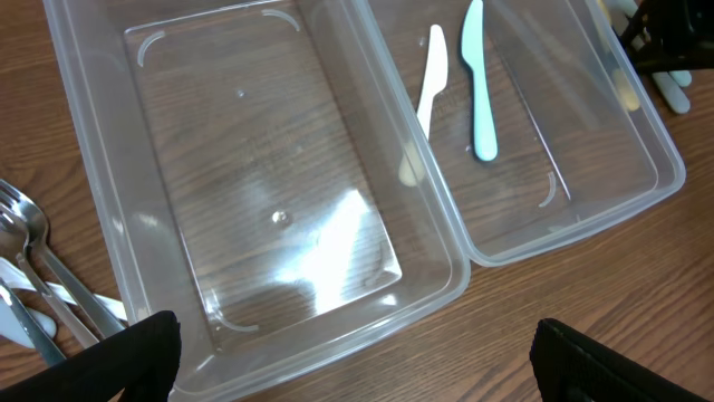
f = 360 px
> Give the depth of the spot at (457, 56) relative to the camera. Report lengths in cm.
36.9 centimetres
> Give the depth of the spot at (239, 336) relative to the camera. Report lengths in cm.
27.8 centimetres
> Give the depth of the spot at (478, 143) relative to the camera. Report lengths in cm.
34.5 centimetres
> Give the depth of the spot at (138, 304) relative to the camera. Report lengths in cm.
18.9 centimetres
